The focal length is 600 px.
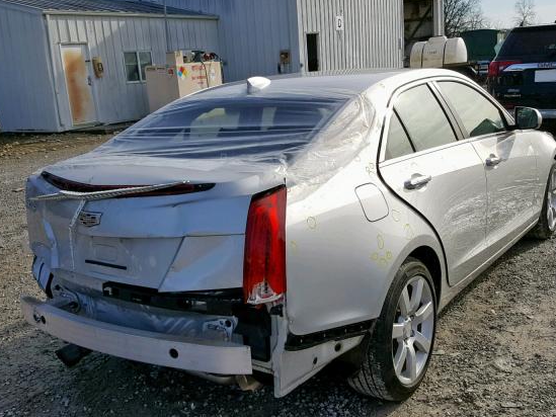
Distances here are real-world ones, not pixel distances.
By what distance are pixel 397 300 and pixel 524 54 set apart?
24.4ft

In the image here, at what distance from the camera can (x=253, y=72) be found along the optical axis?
2077cm

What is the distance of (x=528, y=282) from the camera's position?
4.36m

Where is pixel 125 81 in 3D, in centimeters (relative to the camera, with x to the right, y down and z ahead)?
(-446, -370, 1741)

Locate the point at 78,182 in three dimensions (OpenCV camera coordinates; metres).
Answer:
(-0.91, -0.12, 2.71)

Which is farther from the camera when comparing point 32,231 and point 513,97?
point 513,97

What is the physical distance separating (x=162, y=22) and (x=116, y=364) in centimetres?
1680

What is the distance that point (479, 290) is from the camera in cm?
429

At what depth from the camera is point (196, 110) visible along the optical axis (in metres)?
3.63

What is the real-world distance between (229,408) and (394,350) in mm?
870

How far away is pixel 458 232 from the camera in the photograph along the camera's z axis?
3417 mm

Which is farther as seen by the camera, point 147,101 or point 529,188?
point 147,101

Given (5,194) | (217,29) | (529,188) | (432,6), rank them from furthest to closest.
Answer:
1. (432,6)
2. (217,29)
3. (5,194)
4. (529,188)

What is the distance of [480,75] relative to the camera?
25851 mm

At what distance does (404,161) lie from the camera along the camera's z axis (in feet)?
10.2

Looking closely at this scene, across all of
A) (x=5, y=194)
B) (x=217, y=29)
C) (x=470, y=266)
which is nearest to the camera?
(x=470, y=266)

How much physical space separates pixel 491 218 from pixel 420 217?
108cm

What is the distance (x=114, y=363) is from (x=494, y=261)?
2.76 m

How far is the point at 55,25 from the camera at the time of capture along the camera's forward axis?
15.1m

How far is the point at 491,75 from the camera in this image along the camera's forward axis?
919 cm

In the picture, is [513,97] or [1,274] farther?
[513,97]

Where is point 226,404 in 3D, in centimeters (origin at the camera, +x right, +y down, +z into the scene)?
(-26, 99, 305)

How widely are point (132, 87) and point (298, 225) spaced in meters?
16.3
